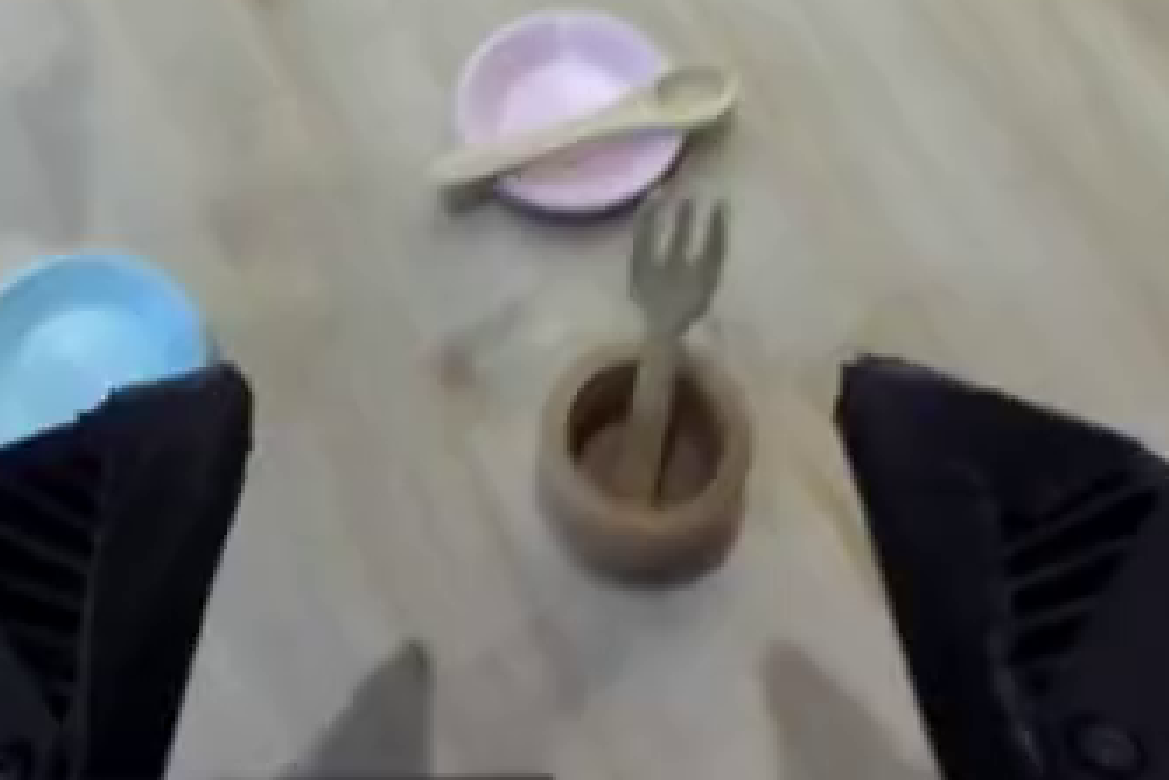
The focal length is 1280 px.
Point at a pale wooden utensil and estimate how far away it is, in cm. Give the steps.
Location: (687, 99)
Edge pixels: (442, 159), (738, 87)
Apparent size = sqrt((738 - 442)^2 + (159 - 87)^2) = 305 px
Real size: about 10.4 cm
Depth = focal length * real size / apparent size = 1280 * 10.4 / 305 = 43.6 cm
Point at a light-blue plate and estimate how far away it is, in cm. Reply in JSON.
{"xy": [82, 330], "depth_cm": 41.1}
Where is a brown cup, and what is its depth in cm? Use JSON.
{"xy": [649, 540], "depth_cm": 34.1}
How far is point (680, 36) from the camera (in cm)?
46.6
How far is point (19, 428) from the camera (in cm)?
39.8
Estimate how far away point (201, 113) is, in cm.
44.7
